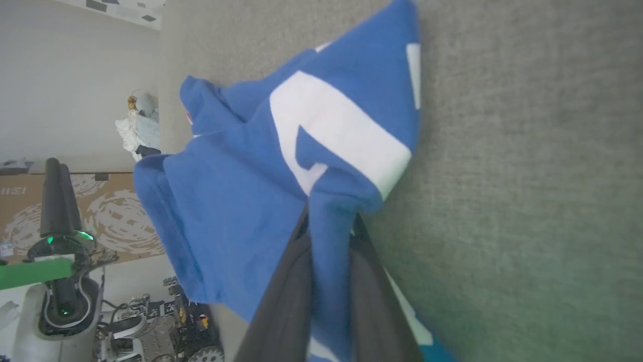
1. What's the as-the-crow-flies distance from the spot at pixel [411, 210] to the spot at pixel [306, 15] (m)?
0.10
2. What's the distance from my viewpoint to the spot at pixel [118, 70] (m)?
1.49
3. Work out which of the spot at pixel [89, 61] and the spot at pixel [306, 15] is closer to the camera.
spot at pixel [306, 15]
4. If I drew a straight line from the spot at pixel [68, 16] to the spot at pixel [89, 61], how long would it be (m)?
0.25
5. Can you see whether the spot at pixel [238, 30] or the spot at pixel [130, 35] is farther from the camera?
spot at pixel [130, 35]
